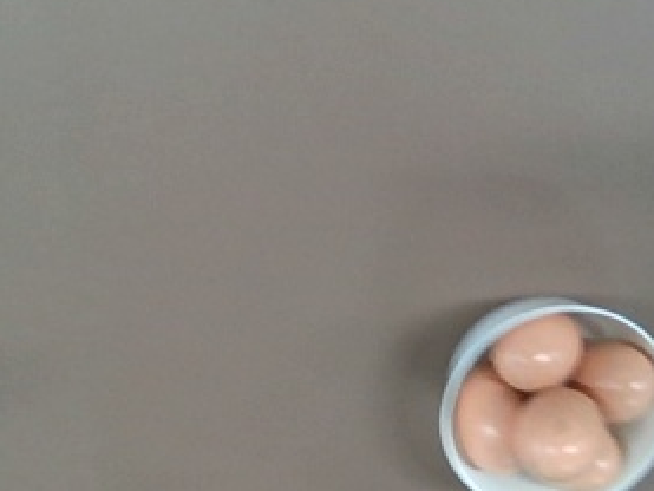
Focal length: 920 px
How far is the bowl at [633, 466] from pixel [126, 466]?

about 27.1 centimeters

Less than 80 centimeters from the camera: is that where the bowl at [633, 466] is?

yes

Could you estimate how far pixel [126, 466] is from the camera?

about 49.6 centimeters

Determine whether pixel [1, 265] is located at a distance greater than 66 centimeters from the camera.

no

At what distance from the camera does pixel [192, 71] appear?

about 43.8 centimeters

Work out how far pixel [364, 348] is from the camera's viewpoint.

about 48.4 centimeters

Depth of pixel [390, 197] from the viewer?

about 46.0 centimeters

